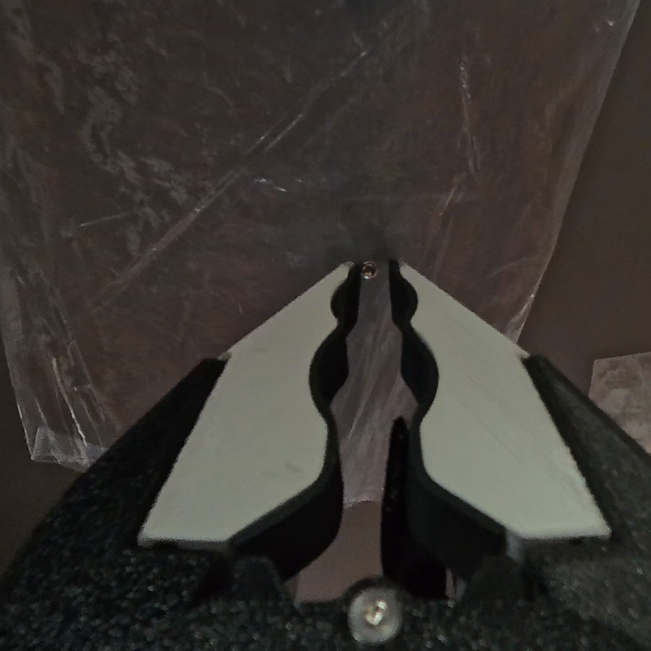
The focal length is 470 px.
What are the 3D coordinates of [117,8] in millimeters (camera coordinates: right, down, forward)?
(-51, -81, 125)

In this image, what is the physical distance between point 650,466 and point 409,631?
0.151 ft

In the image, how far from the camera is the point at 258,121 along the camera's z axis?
0.448 ft

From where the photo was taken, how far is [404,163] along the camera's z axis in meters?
0.141

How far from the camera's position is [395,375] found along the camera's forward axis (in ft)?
0.583

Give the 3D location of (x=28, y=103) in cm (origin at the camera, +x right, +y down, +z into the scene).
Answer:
(-7.8, -6.1, 13.6)

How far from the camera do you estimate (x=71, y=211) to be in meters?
0.150

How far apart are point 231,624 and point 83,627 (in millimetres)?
19

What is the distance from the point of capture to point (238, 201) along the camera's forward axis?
0.148 m

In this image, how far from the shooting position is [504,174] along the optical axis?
14.1cm

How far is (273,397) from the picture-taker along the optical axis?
0.088 metres

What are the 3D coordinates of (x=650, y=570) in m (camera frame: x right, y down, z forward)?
(0.041, 0.031, 0.055)

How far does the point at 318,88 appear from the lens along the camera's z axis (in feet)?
0.432

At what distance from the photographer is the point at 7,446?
0.633 ft
